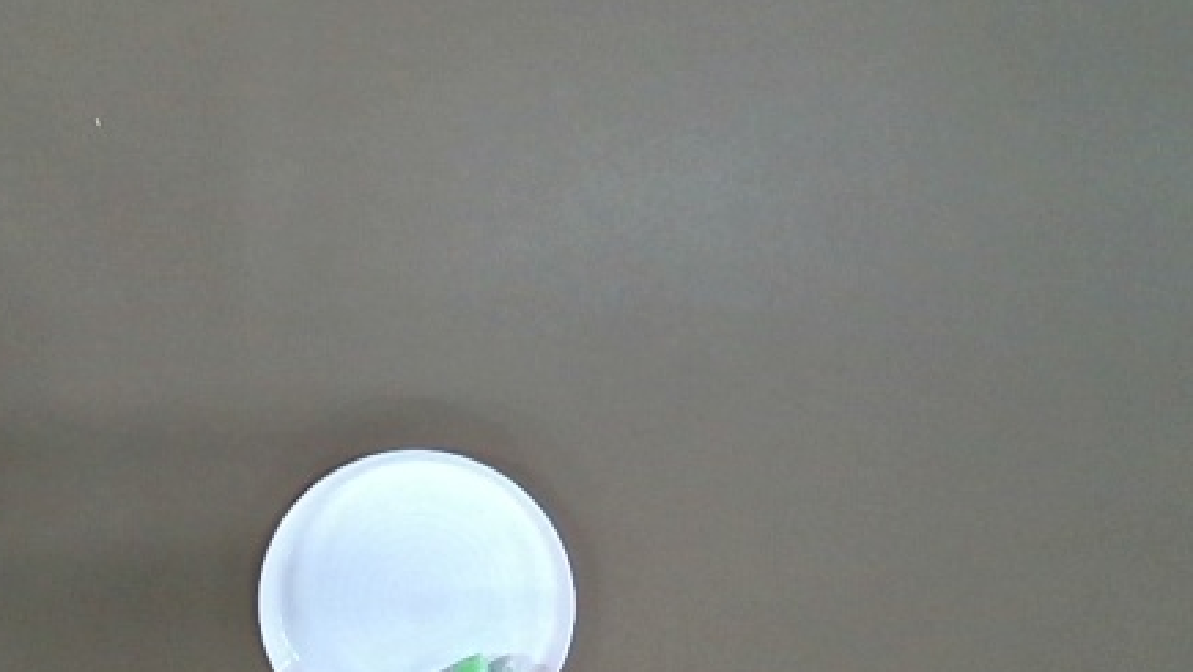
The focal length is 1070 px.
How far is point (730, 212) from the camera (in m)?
0.610
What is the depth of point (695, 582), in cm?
62.9
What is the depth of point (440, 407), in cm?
62.3
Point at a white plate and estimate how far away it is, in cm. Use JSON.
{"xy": [412, 563], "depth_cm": 63.0}
